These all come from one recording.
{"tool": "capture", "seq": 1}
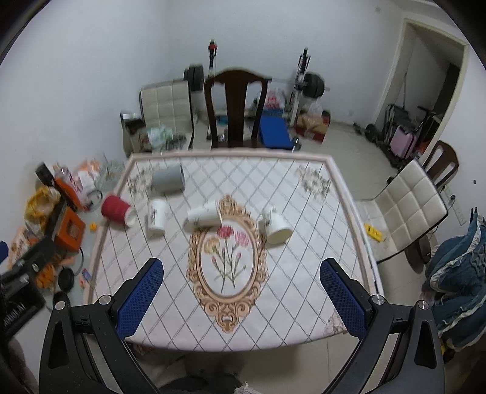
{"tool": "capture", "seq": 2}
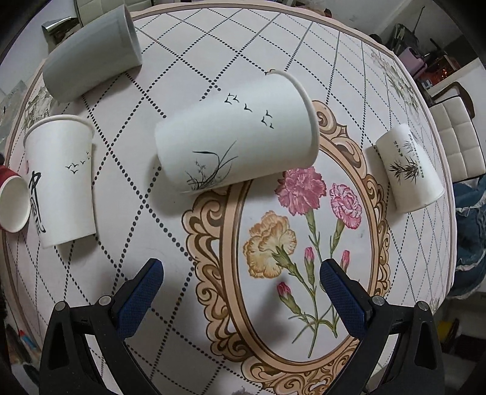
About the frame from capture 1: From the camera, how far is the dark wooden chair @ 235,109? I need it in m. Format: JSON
{"answer_m": 1.171}
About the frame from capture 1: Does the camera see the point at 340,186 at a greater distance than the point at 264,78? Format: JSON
{"answer": false}
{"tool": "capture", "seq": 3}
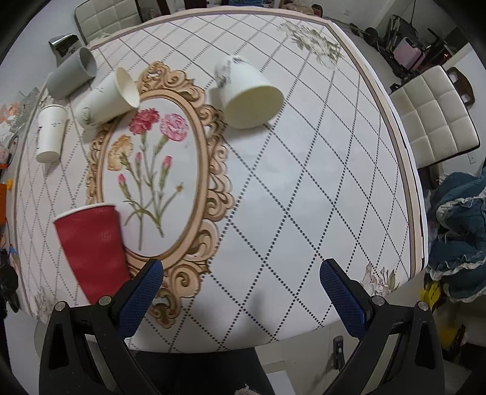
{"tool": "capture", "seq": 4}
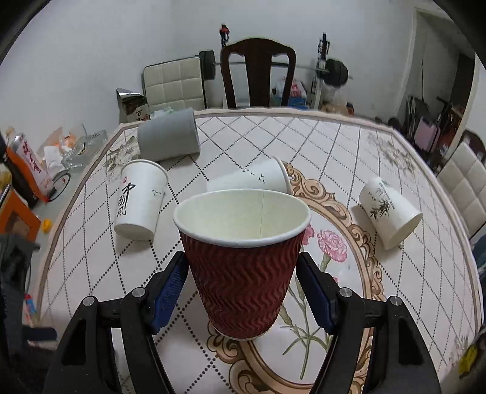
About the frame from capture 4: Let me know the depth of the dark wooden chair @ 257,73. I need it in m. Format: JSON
{"answer_m": 0.847}
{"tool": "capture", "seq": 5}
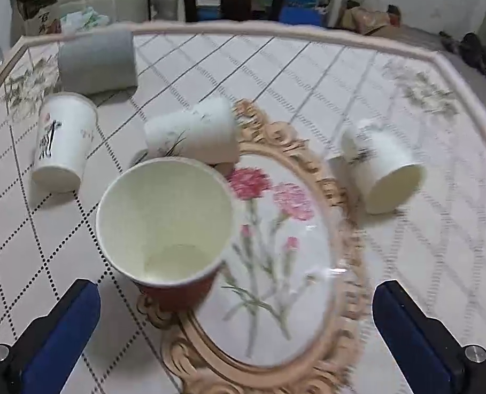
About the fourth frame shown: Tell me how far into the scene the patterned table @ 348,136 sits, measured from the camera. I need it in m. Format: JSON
{"answer_m": 0.385}
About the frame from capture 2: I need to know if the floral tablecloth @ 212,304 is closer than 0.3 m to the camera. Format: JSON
{"answer": true}
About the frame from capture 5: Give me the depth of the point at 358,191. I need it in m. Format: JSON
{"answer_m": 0.359}
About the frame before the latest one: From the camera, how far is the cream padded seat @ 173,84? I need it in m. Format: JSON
{"answer_m": 0.953}
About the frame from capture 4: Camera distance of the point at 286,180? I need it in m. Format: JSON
{"answer_m": 0.194}
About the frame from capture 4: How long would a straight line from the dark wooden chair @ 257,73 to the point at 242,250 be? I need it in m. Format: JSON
{"answer_m": 1.085}
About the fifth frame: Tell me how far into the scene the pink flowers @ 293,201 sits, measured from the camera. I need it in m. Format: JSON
{"answer_m": 0.342}
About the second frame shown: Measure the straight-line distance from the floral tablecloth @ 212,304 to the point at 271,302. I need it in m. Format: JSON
{"answer_m": 0.049}
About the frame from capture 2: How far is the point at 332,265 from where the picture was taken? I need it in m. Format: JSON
{"answer_m": 0.099}
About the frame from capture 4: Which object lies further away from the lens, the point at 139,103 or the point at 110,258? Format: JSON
{"answer": "point at 139,103"}
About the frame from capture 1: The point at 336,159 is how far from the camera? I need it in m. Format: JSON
{"answer_m": 1.946}
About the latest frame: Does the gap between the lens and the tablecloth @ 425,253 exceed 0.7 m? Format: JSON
{"answer": false}
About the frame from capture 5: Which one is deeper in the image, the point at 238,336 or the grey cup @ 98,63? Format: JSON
{"answer": "grey cup @ 98,63"}
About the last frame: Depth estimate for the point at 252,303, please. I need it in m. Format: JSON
{"answer_m": 0.277}
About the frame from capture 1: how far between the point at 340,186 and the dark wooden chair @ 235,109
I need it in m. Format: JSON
{"answer_m": 0.888}
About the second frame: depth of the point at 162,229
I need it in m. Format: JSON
{"answer_m": 0.136}
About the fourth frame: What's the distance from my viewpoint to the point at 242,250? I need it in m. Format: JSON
{"answer_m": 0.073}
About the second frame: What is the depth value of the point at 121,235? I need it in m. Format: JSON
{"answer_m": 0.130}
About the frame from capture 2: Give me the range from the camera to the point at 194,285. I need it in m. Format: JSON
{"answer_m": 0.136}
